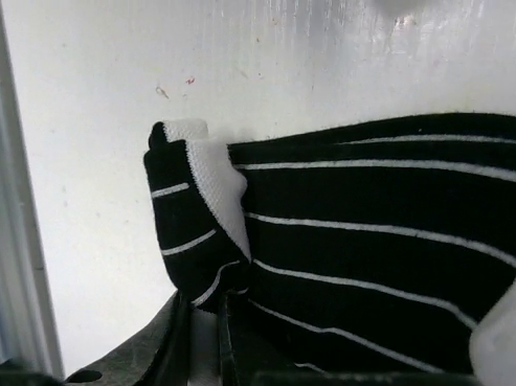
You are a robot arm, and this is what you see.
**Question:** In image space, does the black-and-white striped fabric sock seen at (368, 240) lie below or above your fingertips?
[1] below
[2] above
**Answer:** 2

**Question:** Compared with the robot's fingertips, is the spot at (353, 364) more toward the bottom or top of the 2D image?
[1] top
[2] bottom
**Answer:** 2

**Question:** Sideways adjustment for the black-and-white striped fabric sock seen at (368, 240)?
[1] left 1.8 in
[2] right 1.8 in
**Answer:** 2

